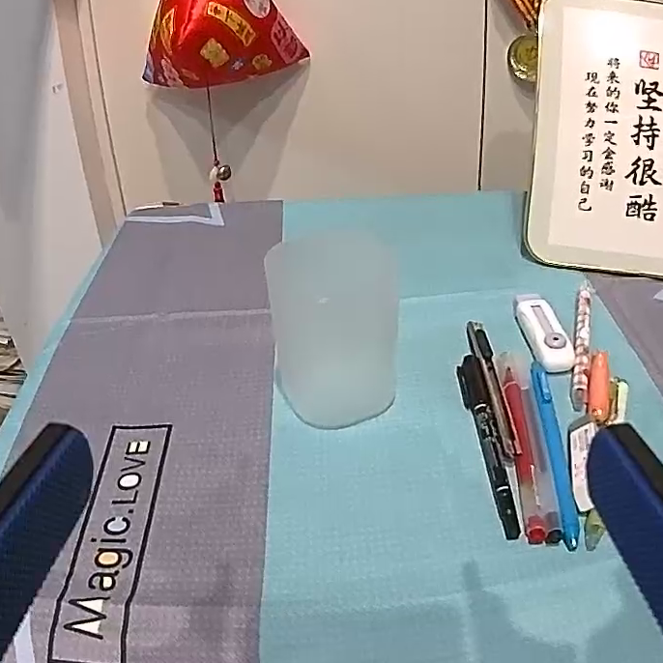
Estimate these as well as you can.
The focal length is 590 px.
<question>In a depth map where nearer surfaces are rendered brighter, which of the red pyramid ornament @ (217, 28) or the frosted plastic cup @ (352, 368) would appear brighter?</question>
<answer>the frosted plastic cup</answer>
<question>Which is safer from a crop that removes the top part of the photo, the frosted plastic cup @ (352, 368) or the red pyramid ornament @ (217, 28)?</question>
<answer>the frosted plastic cup</answer>
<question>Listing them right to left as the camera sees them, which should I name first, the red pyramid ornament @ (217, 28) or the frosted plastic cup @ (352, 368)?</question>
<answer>the frosted plastic cup</answer>
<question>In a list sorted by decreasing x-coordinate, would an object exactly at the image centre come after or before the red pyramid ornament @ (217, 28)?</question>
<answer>before</answer>
